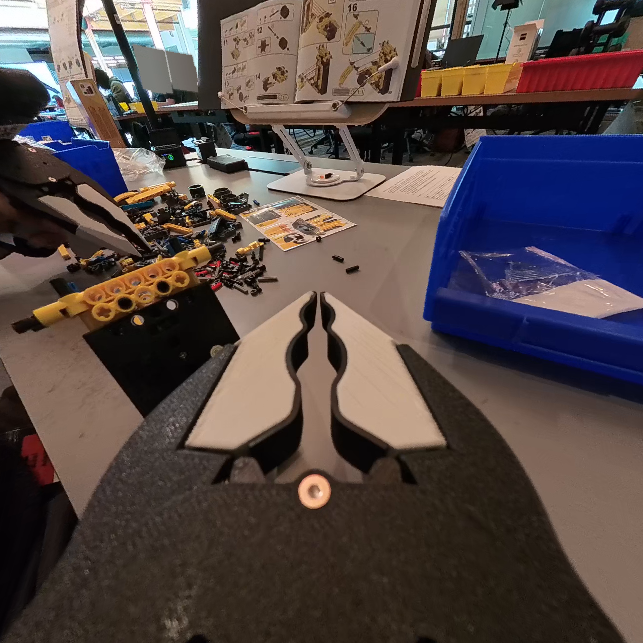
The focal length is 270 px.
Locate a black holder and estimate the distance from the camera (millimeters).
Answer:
[156,344], 127 millimeters

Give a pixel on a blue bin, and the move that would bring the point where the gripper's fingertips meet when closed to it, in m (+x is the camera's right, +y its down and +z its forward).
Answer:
(521, 334), offset (0.136, 0.023, 0.031)

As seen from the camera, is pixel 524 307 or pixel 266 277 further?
pixel 266 277

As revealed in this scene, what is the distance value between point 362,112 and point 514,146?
210 mm

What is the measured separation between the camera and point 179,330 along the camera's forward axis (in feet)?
0.435

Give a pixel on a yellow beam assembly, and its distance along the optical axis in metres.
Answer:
(139, 288), 0.118 metres

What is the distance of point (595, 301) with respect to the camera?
0.786 ft

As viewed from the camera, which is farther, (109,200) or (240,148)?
(240,148)

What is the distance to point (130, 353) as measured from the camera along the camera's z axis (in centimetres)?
12.2

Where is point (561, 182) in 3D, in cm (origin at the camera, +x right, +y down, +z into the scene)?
(29.8, -17.3, 33.5)

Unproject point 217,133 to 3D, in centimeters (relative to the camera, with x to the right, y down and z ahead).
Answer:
(-128.0, -230.7, 331.0)

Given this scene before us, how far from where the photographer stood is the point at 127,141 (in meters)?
2.830

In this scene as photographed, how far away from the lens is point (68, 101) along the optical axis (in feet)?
3.830

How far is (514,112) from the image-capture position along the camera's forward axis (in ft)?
4.350

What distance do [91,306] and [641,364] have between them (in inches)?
11.62

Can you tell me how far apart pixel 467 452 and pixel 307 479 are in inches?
1.49

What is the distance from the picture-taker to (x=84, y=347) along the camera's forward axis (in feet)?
0.861

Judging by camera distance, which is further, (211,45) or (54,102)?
(54,102)

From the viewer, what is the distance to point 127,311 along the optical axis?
11.5 cm

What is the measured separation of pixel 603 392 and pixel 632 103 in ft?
7.012

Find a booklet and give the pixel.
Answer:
[313,52]
